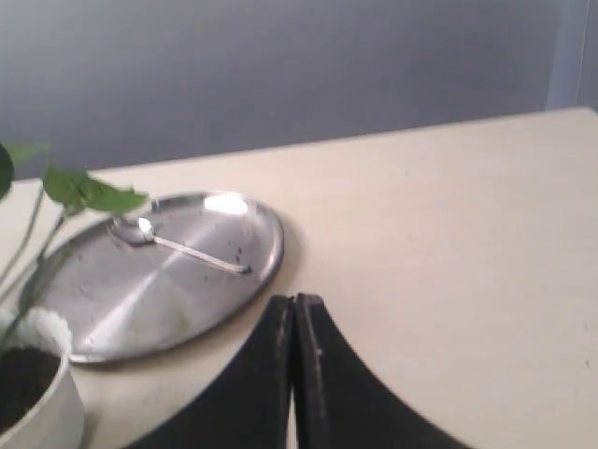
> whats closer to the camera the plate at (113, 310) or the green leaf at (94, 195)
the green leaf
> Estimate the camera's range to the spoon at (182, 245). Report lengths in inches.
19.8 in
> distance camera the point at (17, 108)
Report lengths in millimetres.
926 mm
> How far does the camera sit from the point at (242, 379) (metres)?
0.077 m
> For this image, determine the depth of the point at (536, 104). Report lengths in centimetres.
89.3 cm
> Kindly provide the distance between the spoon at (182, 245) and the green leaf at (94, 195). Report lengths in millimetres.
155 mm
